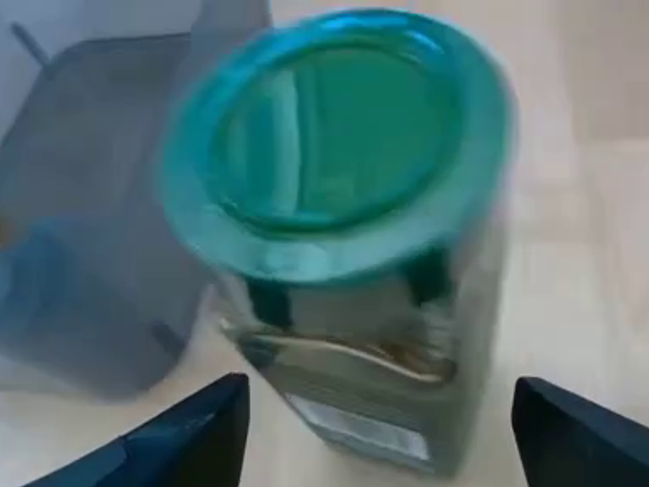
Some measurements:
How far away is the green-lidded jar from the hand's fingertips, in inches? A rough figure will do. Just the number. 2
